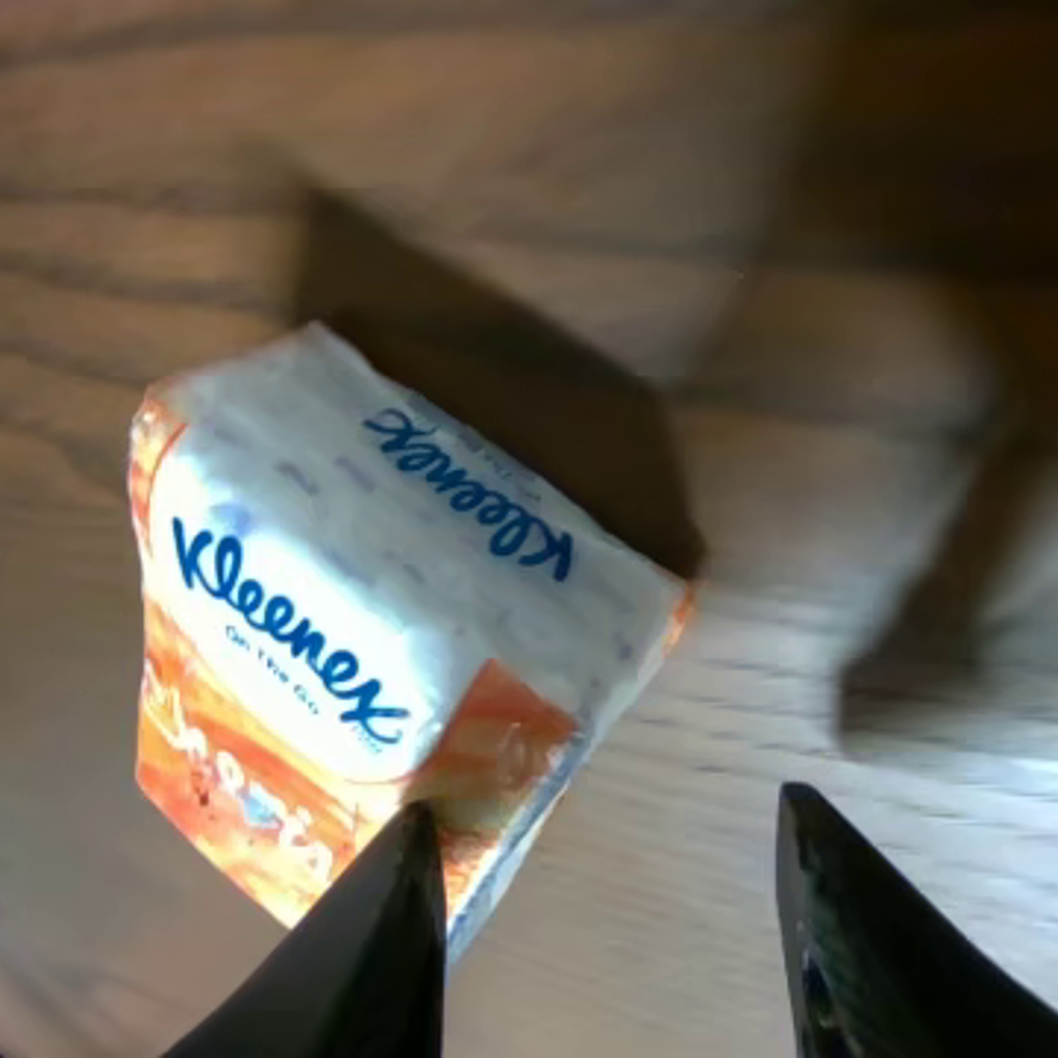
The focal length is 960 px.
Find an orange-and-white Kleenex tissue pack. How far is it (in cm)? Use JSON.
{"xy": [409, 630], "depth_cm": 8.6}
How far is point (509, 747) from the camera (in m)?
0.089
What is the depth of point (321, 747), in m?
0.094
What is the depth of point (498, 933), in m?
0.161
